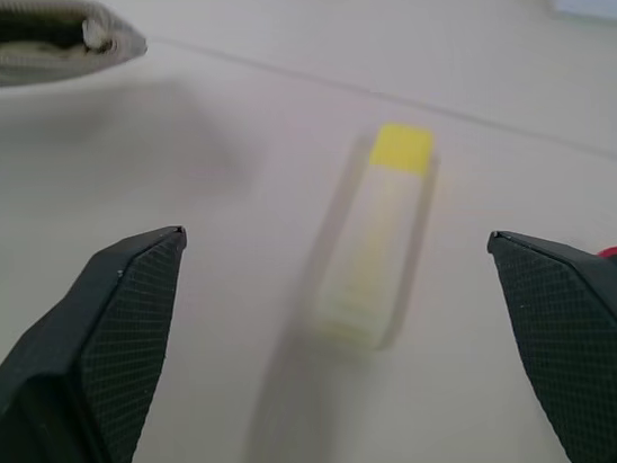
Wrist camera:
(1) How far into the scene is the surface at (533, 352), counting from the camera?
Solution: 9cm.
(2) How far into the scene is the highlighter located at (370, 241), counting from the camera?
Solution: 17cm.
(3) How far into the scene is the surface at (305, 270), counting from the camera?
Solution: 16cm.
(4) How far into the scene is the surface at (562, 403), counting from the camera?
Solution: 8cm.
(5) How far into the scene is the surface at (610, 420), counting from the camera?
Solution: 7cm.
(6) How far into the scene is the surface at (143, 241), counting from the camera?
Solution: 8cm.
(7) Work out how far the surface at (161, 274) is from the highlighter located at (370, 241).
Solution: 10cm.
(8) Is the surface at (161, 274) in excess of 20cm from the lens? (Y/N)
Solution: N.
